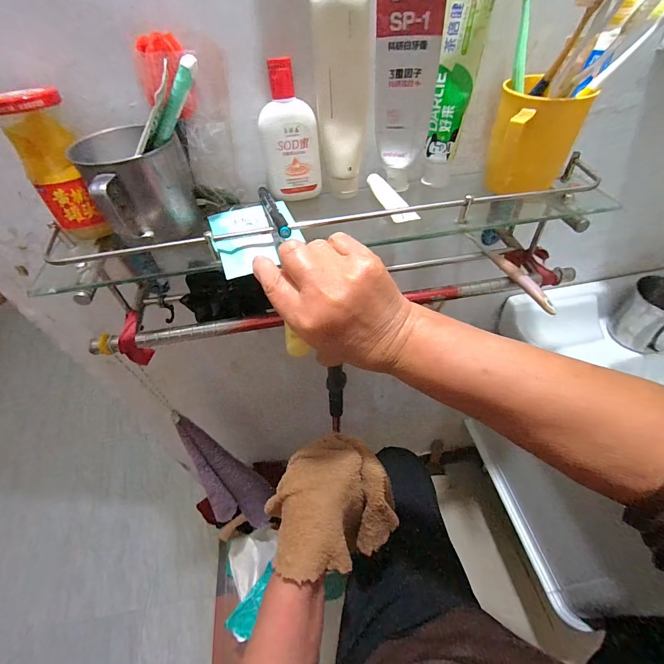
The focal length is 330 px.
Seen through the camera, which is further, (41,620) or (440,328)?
(41,620)

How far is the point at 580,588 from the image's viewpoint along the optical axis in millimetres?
640

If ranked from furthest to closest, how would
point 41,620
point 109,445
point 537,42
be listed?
point 109,445 > point 41,620 > point 537,42

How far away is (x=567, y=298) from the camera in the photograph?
0.636m

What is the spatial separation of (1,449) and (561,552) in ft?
6.774

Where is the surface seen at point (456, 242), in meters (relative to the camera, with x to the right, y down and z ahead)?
(0.191, -0.138, 0.508)

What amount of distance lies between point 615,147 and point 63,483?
1.799 meters

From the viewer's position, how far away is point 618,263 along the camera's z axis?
2.078 feet

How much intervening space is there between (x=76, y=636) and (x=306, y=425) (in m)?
0.843

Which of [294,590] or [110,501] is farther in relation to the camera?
[110,501]

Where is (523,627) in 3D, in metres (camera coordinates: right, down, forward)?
(0.501, 0.773, 0.867)

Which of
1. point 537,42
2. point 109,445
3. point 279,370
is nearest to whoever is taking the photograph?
point 537,42

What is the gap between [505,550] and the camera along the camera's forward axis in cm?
95.8

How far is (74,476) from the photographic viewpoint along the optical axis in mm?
1254

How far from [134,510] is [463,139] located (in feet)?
4.620

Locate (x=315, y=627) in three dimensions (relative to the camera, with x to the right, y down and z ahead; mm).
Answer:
(-18, 312, 349)

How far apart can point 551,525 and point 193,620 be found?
104.8 cm

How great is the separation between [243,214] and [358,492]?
1.101 feet

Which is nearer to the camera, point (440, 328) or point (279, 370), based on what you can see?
point (440, 328)

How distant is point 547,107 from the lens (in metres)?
0.299

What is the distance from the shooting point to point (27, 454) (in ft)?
4.512

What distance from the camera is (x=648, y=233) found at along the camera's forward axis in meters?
0.598

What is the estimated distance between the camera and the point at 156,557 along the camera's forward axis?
107.9 centimetres
